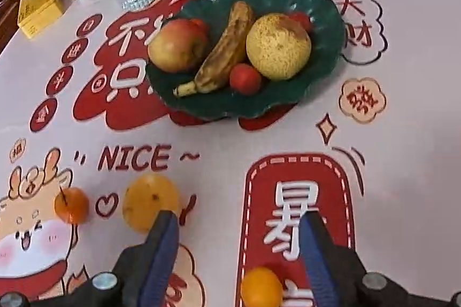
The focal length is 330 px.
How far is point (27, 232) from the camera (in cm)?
32.6
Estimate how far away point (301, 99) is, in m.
0.334
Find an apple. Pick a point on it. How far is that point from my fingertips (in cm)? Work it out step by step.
Where the fingertips would meet: at (240, 223), depth ≈ 12.9 cm
Apple: at (177, 46), depth ≈ 34.2 cm
Forward = object depth - fingertip depth = 34.2 - 12.9 = 21.3 cm
Right of the fingertips ≈ -6.7 cm
Down from the fingertips ≈ -13.1 cm
Distance = sqrt(forward^2 + right^2 + down^2) = sqrt(21.3^2 + (-6.7)^2 + (-13.1)^2) = 25.9 cm
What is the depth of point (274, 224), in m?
0.272
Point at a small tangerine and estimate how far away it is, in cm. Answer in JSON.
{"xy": [71, 205], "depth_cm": 29.5}
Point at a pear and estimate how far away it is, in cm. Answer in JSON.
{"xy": [279, 46], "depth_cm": 30.4}
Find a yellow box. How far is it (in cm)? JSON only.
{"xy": [39, 9], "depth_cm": 56.7}
